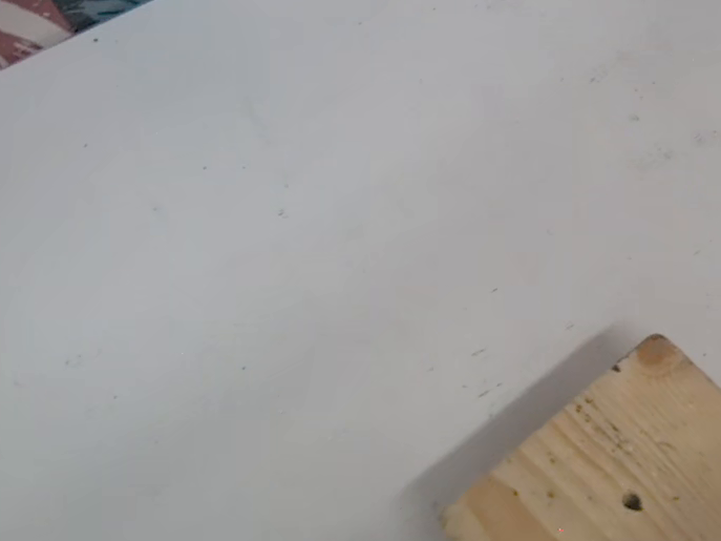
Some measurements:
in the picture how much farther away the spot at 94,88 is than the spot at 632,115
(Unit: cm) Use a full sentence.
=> The range offset of the spot at 94,88 beyond the spot at 632,115 is 11.2 centimetres.
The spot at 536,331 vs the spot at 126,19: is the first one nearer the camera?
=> yes
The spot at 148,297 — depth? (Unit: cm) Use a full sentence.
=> The spot at 148,297 lies at roughly 31.1 centimetres from the camera.
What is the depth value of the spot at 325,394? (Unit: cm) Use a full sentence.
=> From the viewpoint of this photo, the spot at 325,394 is 25.8 centimetres away.
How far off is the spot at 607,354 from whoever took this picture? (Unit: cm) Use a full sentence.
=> Seen from the camera, the spot at 607,354 lies at a depth of 22.9 centimetres.
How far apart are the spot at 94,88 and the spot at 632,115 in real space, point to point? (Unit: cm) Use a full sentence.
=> A string stretched from the spot at 94,88 to the spot at 632,115 would measure 25.6 centimetres.
